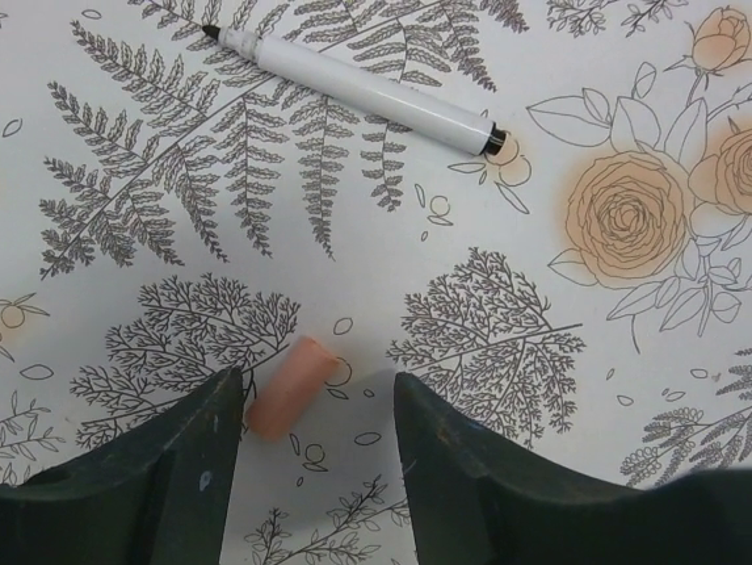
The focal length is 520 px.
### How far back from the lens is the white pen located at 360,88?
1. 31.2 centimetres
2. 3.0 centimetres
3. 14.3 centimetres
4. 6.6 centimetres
3

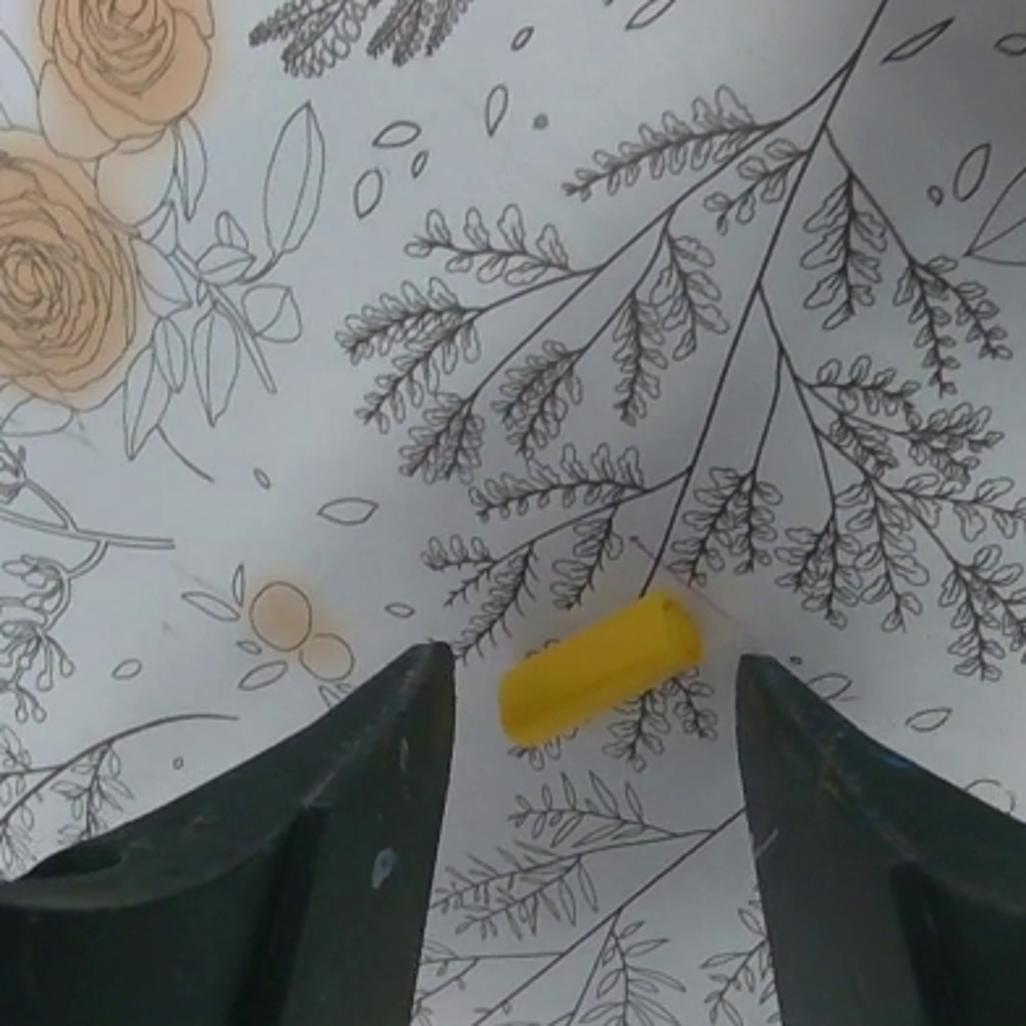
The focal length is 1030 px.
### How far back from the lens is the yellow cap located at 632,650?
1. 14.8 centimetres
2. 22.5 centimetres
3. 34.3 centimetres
1

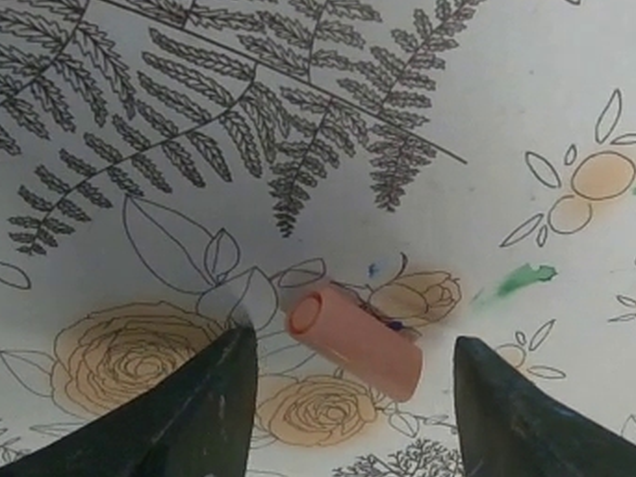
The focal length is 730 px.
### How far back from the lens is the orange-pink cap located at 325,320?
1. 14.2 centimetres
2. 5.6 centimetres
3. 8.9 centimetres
1

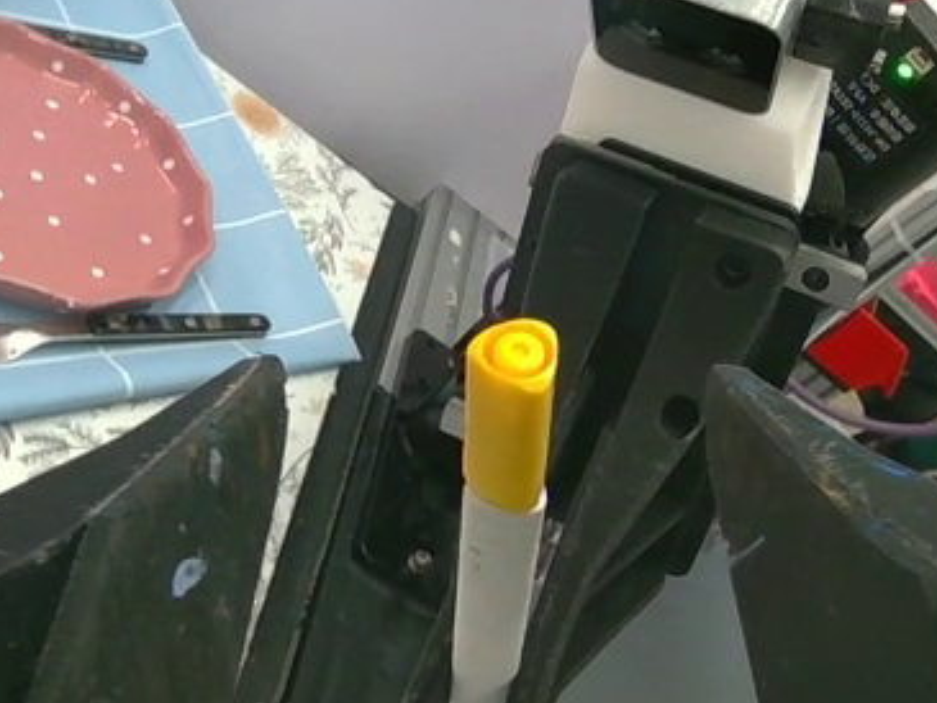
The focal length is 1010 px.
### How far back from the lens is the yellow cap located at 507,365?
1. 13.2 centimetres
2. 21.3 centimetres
1

